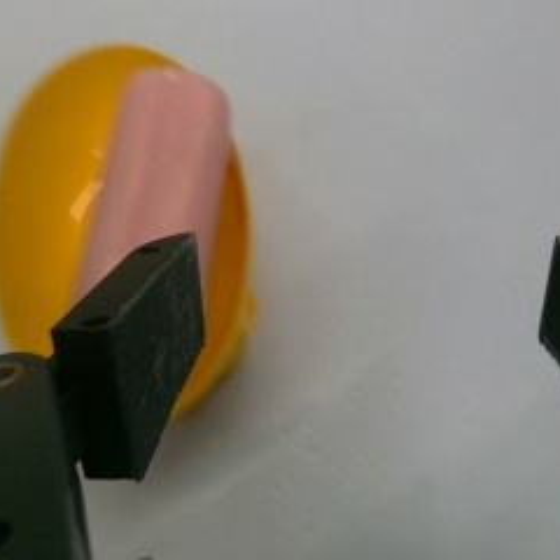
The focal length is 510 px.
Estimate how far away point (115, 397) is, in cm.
7.4
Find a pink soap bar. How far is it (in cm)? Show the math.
Pixel: (171, 141)
Edges: (103, 178), (217, 201)
Apparent span = sqrt((217 - 103)^2 + (201 - 178)^2) = 116 px
Real span ≈ 3.4 cm
Distance = focal length * real span / apparent span = 510 * 3.4 / 116 = 14.9 cm
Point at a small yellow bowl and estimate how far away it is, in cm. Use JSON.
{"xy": [47, 180], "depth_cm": 16.3}
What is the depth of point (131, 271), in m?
0.087
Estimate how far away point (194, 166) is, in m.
0.153
